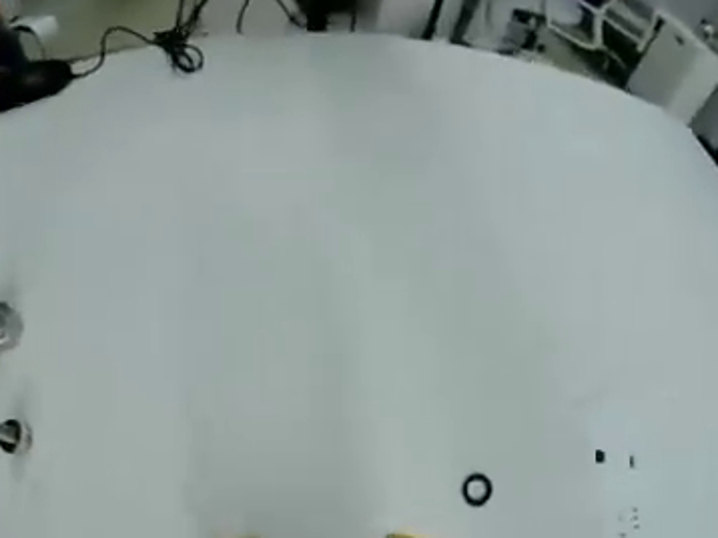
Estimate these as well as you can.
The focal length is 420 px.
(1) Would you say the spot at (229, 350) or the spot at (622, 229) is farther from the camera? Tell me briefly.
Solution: The spot at (622, 229) is further.
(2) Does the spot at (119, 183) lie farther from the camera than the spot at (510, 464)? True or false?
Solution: True.
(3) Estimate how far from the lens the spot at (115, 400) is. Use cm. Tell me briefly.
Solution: 19.6cm, roughly.
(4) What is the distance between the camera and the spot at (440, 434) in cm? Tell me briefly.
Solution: 22.2cm, roughly.
